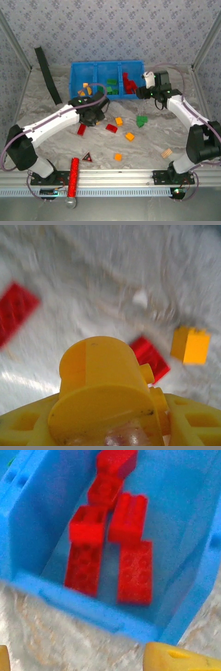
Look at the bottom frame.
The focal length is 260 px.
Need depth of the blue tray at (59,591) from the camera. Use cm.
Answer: 21.2 centimetres.
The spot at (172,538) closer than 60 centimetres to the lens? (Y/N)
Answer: Y.
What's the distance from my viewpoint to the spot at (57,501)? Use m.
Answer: 0.245 metres.
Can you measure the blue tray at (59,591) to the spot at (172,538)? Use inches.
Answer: 5.7 inches.
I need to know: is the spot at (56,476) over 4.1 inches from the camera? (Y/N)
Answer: Y.
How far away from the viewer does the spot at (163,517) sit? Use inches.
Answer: 12.0 inches.
